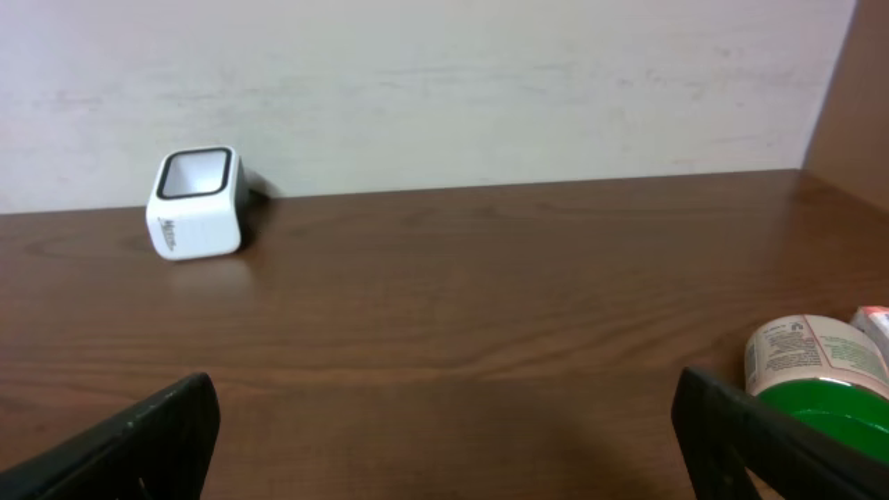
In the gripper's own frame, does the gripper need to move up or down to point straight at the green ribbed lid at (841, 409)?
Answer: down
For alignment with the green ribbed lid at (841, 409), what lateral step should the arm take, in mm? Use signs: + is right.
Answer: +198
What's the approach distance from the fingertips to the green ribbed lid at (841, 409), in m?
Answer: 0.10
